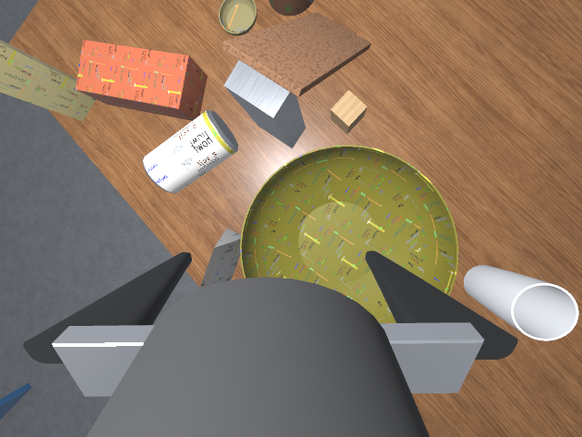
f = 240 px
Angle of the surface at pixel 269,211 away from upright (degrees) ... 34 degrees
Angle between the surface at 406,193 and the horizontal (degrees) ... 57 degrees
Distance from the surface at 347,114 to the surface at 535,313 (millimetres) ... 316 millimetres
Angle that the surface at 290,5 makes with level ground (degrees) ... 90 degrees
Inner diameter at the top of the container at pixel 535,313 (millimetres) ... 53 millimetres
